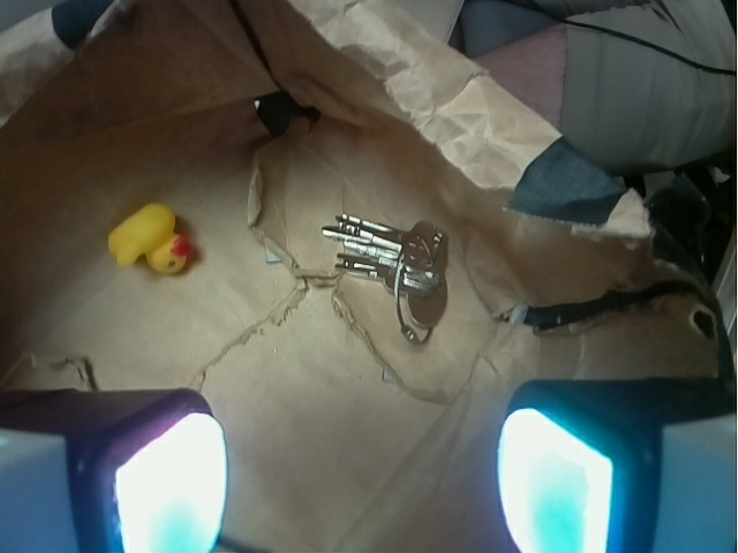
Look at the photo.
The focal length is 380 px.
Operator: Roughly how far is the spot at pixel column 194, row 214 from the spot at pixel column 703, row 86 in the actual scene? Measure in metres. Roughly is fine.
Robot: 0.49 m
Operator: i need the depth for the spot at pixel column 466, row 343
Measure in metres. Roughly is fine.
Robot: 0.18 m
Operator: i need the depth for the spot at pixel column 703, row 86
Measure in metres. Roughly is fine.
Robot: 0.34 m
